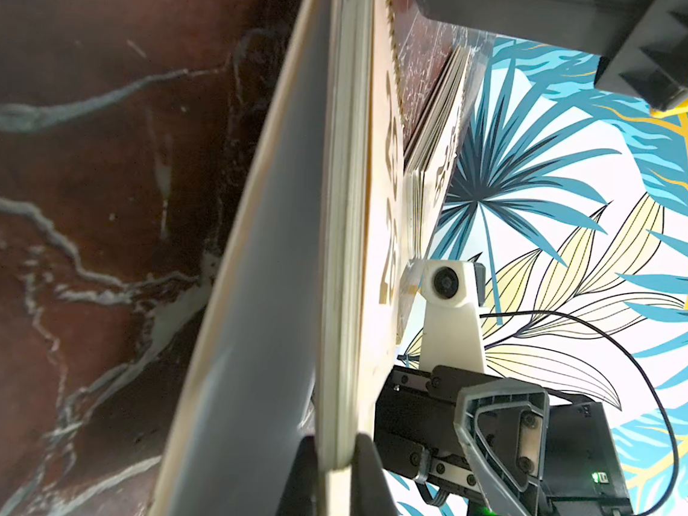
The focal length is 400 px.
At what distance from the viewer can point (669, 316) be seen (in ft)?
2.019

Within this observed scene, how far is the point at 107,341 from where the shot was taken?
0.338 feet

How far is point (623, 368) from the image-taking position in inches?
25.32

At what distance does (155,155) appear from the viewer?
96mm

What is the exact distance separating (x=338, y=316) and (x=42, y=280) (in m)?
0.061

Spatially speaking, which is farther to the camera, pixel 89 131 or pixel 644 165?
pixel 644 165

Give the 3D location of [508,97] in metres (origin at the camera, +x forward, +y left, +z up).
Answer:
(0.662, -0.273, 0.253)

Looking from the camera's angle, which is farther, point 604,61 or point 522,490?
point 522,490

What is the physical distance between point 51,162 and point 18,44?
0.020 m

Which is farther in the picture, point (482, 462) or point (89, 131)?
point (482, 462)

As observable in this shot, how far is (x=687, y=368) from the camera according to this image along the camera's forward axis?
0.614 m

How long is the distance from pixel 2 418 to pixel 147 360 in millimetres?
37

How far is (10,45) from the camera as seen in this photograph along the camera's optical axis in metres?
0.062

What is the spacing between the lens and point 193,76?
0.097 m

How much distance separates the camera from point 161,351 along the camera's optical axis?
0.407ft

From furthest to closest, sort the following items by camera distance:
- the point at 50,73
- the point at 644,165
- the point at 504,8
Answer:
the point at 644,165, the point at 504,8, the point at 50,73

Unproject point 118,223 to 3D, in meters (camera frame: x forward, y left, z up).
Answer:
(0.093, 0.053, 0.008)

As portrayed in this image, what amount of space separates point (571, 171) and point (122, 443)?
2.279ft

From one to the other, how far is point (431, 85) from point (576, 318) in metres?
0.493

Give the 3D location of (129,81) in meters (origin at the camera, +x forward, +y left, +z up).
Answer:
(0.083, 0.046, 0.036)

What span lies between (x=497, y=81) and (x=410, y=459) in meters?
0.601

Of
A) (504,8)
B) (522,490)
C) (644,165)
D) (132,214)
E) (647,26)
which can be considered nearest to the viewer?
(132,214)

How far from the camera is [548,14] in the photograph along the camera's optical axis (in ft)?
0.591
